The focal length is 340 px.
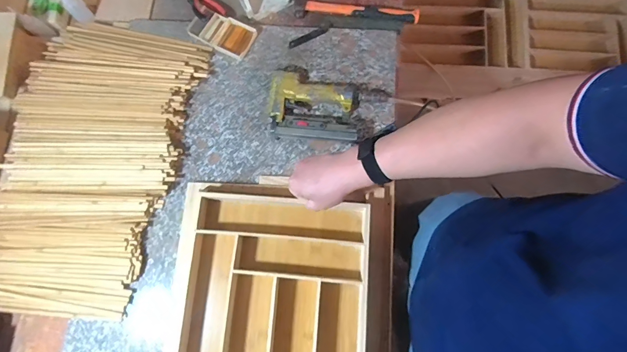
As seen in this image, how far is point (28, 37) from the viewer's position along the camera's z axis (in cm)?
72.9

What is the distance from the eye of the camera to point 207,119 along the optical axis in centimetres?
71.9

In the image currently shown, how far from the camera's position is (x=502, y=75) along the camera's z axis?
3.959 feet

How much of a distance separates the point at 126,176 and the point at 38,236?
21.1cm

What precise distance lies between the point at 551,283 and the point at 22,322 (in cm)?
87.1

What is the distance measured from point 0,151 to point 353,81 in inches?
28.62

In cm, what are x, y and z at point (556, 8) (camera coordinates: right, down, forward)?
(85.4, -59.0, 121.0)

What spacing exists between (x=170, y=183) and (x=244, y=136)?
0.576 feet

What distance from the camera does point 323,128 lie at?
2.241 ft

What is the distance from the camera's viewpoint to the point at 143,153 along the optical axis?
675 millimetres

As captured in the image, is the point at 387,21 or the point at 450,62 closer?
the point at 387,21

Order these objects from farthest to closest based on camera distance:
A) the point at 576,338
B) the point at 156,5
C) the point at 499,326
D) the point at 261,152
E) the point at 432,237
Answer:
the point at 156,5
the point at 261,152
the point at 432,237
the point at 499,326
the point at 576,338

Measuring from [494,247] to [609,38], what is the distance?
48.11 inches

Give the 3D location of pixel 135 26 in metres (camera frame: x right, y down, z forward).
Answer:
(-0.407, -0.340, 0.765)

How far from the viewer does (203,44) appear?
0.745m

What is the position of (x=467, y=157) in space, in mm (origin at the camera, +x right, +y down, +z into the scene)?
(170, -21, 384)

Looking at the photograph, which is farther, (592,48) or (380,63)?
(592,48)

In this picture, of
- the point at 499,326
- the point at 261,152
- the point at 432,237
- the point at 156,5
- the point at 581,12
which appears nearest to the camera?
the point at 499,326

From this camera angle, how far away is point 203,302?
625 millimetres

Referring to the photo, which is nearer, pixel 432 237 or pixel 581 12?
pixel 432 237

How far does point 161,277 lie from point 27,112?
0.435 meters

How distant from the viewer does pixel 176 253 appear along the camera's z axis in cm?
66.6

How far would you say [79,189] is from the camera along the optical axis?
26.13 inches
